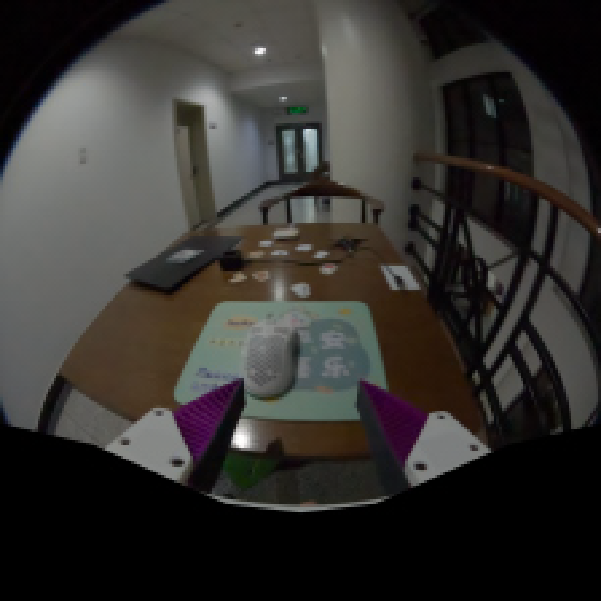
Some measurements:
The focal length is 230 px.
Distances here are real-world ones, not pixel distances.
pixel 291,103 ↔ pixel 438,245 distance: 655.0 centimetres
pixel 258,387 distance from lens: 24.8 centimetres
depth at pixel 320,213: 387.0 centimetres
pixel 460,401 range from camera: 21.9 centimetres
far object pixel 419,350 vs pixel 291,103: Pixel 291,103
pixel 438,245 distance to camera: 107.3 centimetres
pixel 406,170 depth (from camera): 127.8 centimetres
